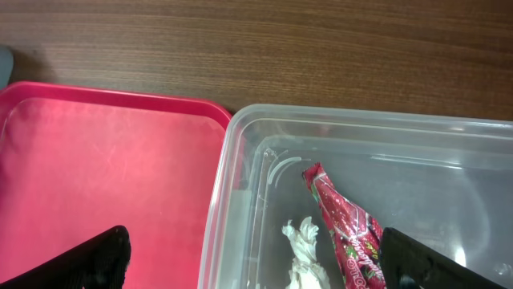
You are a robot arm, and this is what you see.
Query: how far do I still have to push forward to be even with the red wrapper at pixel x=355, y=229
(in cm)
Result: 9.3 centimeters
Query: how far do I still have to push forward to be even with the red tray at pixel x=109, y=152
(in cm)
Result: 17.3 centimeters
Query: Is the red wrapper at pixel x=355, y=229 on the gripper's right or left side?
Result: right
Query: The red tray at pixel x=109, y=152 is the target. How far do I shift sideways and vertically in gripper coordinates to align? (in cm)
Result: 15.5 centimeters to the left, 5.2 centimeters down
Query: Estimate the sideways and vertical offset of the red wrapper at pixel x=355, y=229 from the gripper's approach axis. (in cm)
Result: 8.3 centimeters to the right, 8.1 centimeters down
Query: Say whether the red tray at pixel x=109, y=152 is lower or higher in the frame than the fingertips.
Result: higher
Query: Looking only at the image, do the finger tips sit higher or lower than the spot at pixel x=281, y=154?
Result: lower
